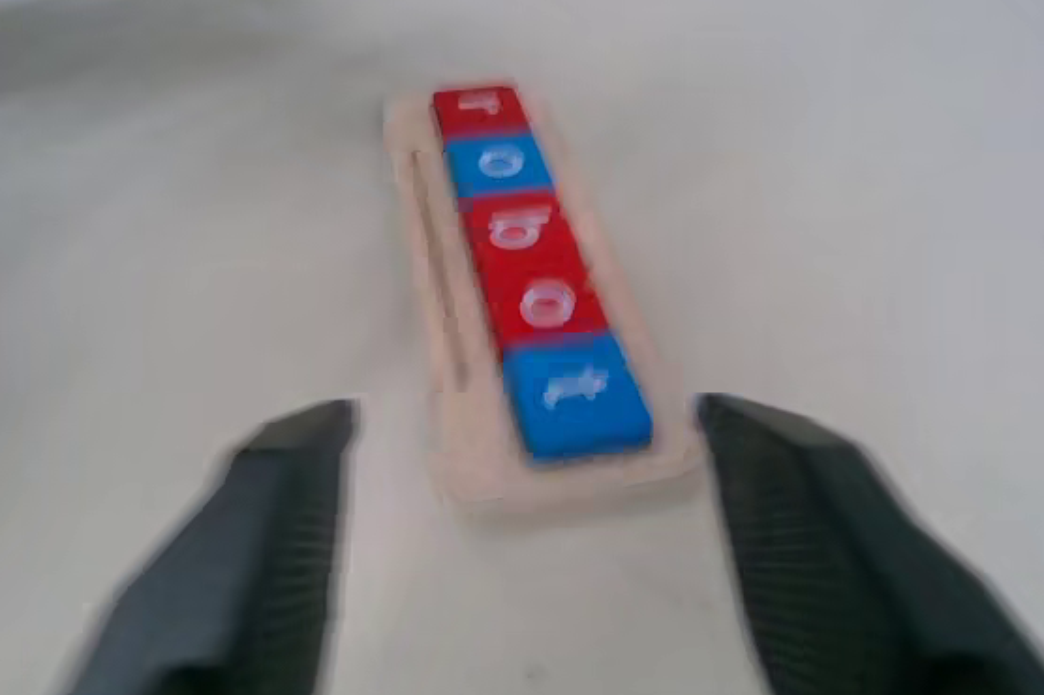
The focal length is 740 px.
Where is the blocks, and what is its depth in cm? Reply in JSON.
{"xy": [524, 271], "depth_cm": 20.4}
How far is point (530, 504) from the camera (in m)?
0.178
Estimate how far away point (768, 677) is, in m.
0.081
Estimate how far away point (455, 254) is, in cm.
22.1
